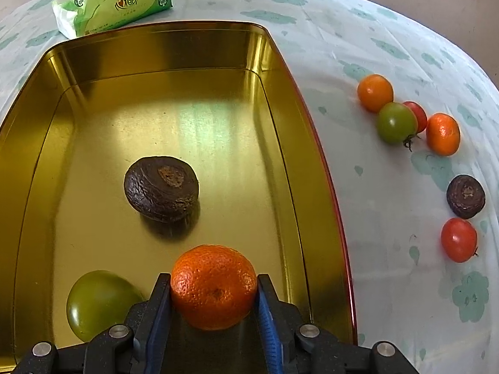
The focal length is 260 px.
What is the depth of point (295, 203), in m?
0.150
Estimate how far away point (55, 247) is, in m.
0.138
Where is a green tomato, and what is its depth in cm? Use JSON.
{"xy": [98, 304], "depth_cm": 9.7}
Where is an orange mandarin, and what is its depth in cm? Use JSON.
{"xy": [214, 286], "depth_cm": 10.0}
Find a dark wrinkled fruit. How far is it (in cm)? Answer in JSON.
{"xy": [161, 187], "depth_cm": 12.5}
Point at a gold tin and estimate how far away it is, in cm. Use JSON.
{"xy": [2, 163], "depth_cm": 11.8}
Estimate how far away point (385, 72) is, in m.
0.228
